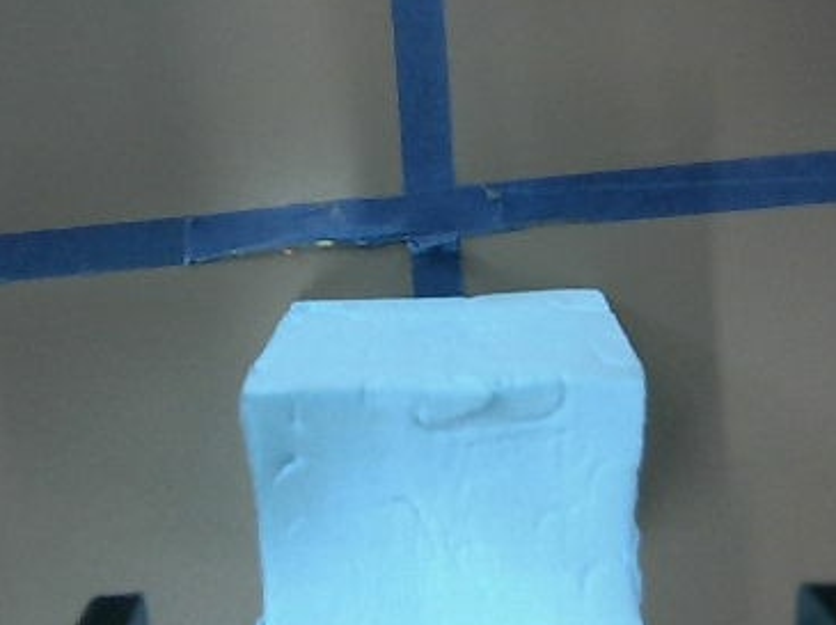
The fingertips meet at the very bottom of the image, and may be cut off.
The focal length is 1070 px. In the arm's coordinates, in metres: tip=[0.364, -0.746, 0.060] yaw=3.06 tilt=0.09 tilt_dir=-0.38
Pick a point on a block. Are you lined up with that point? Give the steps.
Block: at (445, 445)
Going straight down, the gripper lands at: (465, 612)
Offset right in the image: about -0.002 m
Offset up in the image: about 0.027 m
Image right, in the arm's axes = (cos(yaw), sin(yaw)) = (cos(3.06), sin(3.06)) = (-0.997, 0.082)
Image up, in the arm's axes = (-sin(yaw), cos(yaw)) = (-0.082, -0.997)
Move = offset right * image right + offset up * image up = -0.002 * (-0.997, 0.082) + 0.027 * (-0.082, -0.997) = (0.000, -0.027) m
New position = tip + move = (0.364, -0.746) + (0.000, -0.027) = (0.364, -0.773) m
Distance to move = sqrt(0.000^2 + (-0.027)^2) = 0.027 m
Lined up (within 0.02 m)? 0.027 >= 0.02, so no
